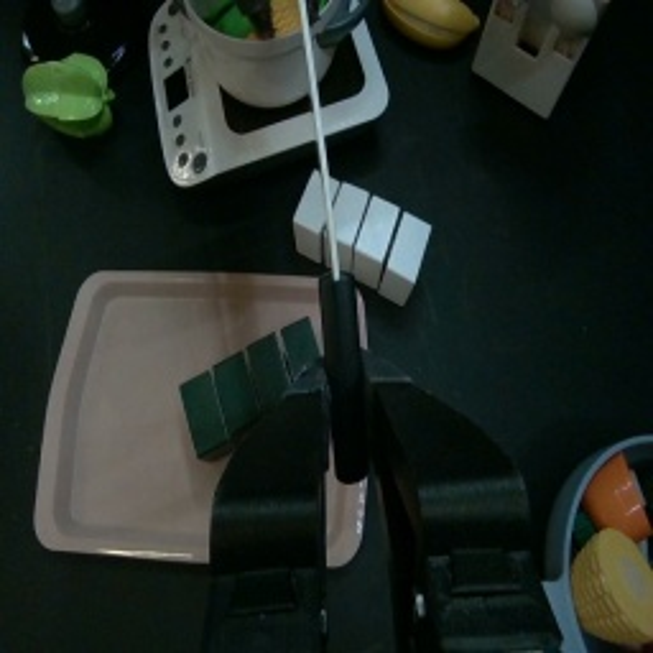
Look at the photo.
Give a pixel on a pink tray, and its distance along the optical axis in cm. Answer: x=103, y=434, 27 centimetres
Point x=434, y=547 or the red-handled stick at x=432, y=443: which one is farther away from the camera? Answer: No red-handled stick in view.
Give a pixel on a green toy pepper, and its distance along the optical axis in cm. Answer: x=70, y=93, 31 centimetres
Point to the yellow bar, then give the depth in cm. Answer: No yellow bar in view.
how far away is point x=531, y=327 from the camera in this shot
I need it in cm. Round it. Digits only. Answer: 29
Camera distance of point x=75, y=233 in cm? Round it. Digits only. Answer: 31
